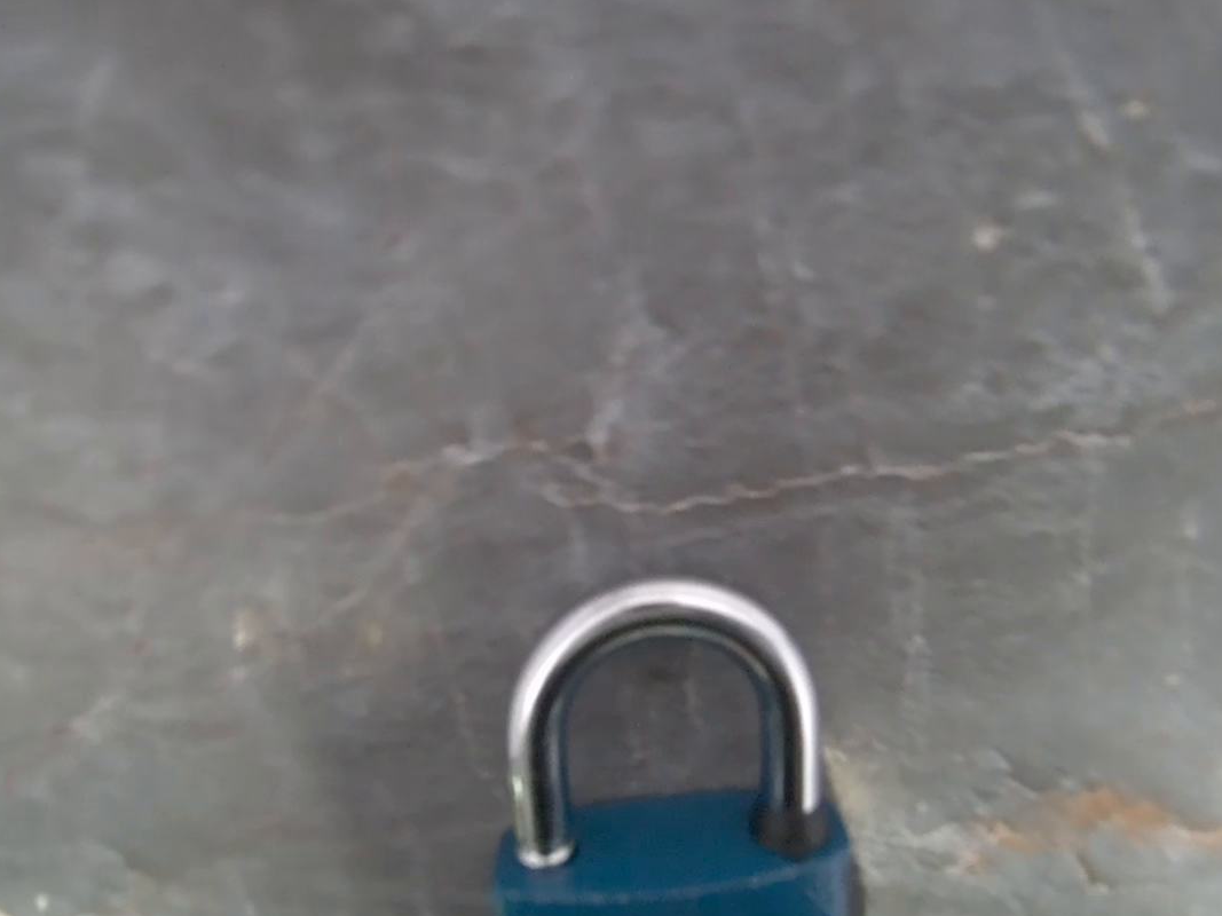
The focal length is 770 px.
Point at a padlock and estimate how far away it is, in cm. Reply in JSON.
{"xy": [675, 909], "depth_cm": 7.2}
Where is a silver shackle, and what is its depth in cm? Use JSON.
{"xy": [652, 609], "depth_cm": 7.8}
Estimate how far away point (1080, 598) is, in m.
0.084
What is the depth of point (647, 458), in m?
0.076
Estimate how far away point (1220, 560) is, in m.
0.084
